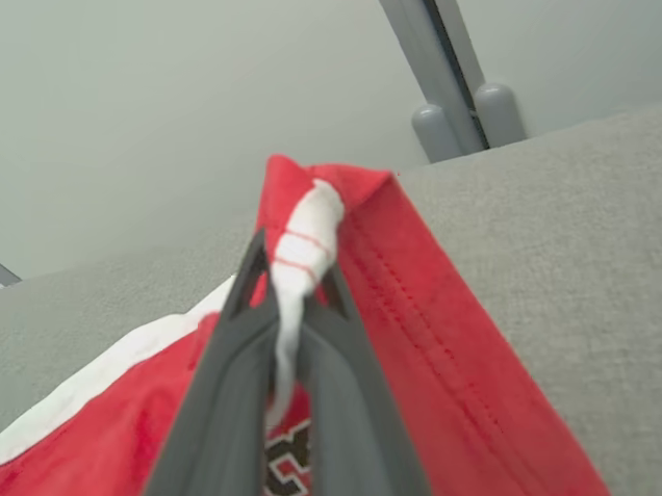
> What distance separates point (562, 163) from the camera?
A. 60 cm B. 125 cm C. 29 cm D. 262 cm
C. 29 cm
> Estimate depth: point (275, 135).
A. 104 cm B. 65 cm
B. 65 cm
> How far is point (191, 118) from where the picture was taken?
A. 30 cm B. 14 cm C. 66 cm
C. 66 cm
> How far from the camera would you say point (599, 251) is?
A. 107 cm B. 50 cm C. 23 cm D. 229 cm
C. 23 cm
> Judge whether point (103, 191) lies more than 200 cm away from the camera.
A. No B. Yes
A. No
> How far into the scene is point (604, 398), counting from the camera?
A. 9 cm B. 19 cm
B. 19 cm
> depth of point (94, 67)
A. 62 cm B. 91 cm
A. 62 cm
